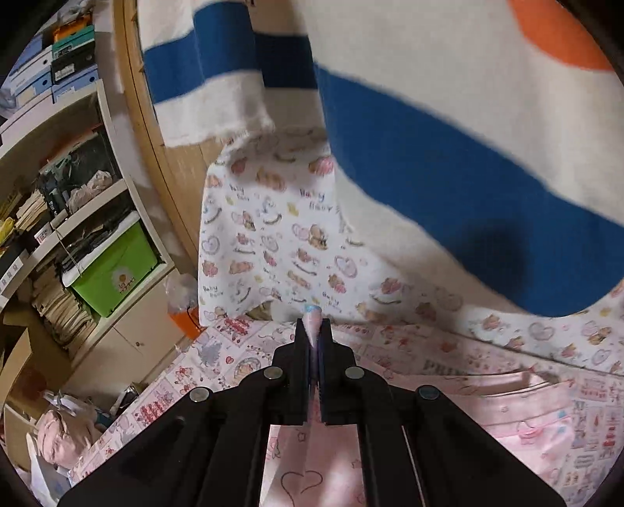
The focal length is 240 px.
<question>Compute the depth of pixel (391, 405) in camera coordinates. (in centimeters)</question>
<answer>6.0 centimeters.</answer>
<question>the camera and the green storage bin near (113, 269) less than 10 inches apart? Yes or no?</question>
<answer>No.</answer>
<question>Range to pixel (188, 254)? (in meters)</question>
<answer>1.075 meters.</answer>
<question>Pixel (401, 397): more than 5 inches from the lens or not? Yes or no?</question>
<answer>No.</answer>
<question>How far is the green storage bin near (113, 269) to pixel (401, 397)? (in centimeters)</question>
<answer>103.8 centimeters.</answer>
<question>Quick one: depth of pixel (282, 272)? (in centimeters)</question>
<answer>35.2 centimeters.</answer>
